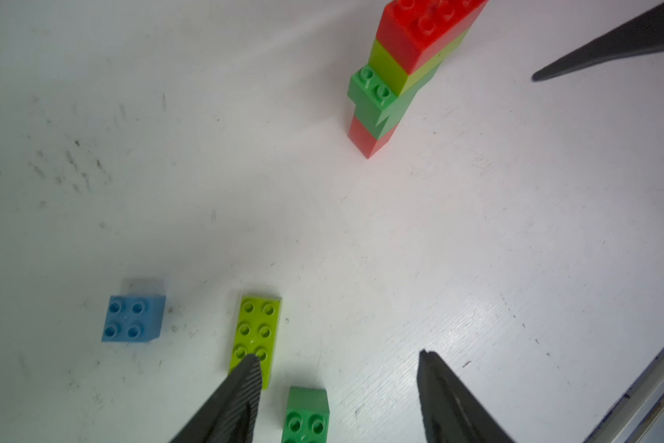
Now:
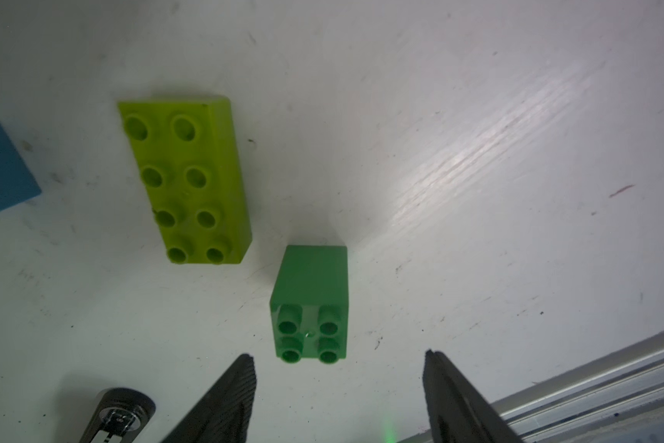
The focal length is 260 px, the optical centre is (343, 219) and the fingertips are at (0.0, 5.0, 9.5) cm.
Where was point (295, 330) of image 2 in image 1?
[297, 430]
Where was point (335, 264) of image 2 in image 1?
[320, 397]
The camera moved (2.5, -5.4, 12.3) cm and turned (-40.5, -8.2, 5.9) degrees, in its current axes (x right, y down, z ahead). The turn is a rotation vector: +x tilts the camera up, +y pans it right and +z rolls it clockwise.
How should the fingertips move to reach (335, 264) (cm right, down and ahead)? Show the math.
Match in image 1: (320, 397)
Lens distortion: small, but non-square pixels can throw off triangulation
Depth by eye ≈ 12.3 cm
Right of the camera = (x - centre x) · depth / focal length = (335 - 343) · 12.3 / 260 = -0.4 cm
Down from the camera = (y - centre y) · depth / focal length = (264 - 219) · 12.3 / 260 = 2.1 cm
From the fingertips = (right, down, depth) - fingertips = (-0.4, 2.1, 12.3) - (0.0, 5.0, 9.5) = (-0.4, -2.9, 2.8) cm
Between the fingers? no
